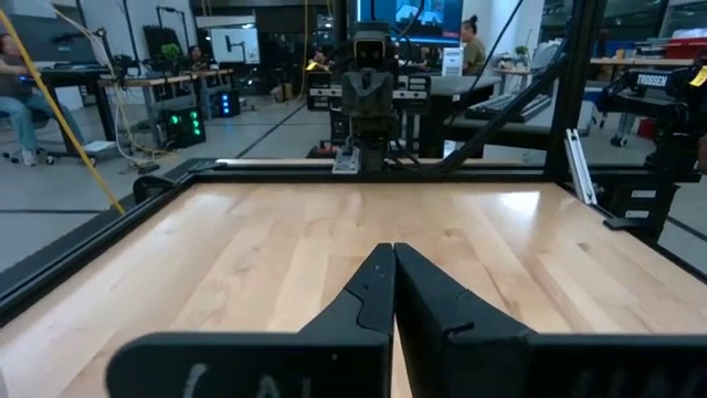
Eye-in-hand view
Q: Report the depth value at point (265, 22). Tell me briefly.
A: Depth: 5.24 m.
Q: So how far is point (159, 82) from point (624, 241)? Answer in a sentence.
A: I get 4.79 m.
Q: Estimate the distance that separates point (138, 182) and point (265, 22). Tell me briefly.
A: Around 5.38 m.
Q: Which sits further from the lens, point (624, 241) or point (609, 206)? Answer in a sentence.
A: That's point (609, 206).
